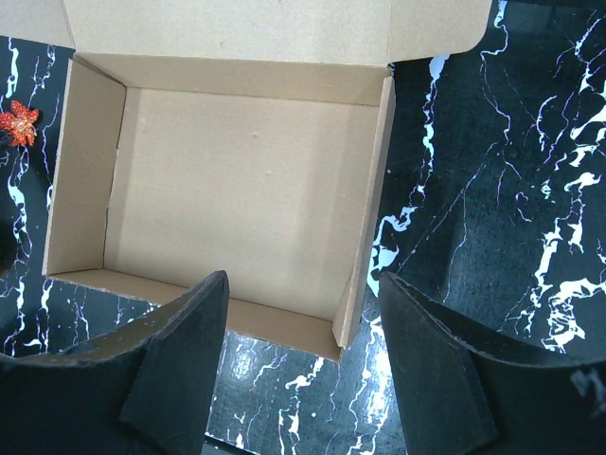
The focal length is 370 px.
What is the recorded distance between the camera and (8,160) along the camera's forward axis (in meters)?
0.394

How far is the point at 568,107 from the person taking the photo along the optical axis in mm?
264

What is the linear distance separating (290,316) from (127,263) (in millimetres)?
171

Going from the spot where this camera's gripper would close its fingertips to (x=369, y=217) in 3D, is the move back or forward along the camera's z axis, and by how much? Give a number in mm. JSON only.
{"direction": "forward", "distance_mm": 95}

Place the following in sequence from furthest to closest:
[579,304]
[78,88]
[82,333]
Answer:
1. [82,333]
2. [78,88]
3. [579,304]

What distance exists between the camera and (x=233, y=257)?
328 mm

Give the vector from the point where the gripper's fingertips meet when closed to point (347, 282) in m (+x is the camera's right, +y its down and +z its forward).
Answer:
(0.033, 0.021, 0.144)

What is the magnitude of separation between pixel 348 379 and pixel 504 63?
0.899 feet

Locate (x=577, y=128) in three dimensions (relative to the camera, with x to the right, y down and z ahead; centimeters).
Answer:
(19.4, -7.4, 26.3)

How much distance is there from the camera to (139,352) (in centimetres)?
7.2

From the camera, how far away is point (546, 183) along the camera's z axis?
0.268m

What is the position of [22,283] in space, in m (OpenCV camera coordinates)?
(-0.305, 0.056, 0.393)

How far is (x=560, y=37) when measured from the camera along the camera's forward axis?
0.867ft

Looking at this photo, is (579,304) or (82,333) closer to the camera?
(579,304)

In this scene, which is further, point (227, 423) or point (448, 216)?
point (227, 423)

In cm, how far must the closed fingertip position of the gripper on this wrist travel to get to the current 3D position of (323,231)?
16.0

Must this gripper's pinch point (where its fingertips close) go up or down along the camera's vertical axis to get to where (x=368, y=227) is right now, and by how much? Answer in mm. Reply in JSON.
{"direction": "up", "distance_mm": 22}

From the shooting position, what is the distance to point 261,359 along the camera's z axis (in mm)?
327

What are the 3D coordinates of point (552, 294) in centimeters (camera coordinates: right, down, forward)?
(18.0, 4.6, 26.8)

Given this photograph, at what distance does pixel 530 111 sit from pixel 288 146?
186mm

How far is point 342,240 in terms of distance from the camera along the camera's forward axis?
30.4cm

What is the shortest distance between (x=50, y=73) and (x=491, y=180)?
0.434 meters

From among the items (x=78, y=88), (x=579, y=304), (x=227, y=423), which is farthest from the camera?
(x=227, y=423)

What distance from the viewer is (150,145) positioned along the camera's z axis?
13.69 inches

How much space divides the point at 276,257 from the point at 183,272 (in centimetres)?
9.2

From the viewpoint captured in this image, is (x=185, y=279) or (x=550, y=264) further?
(x=185, y=279)
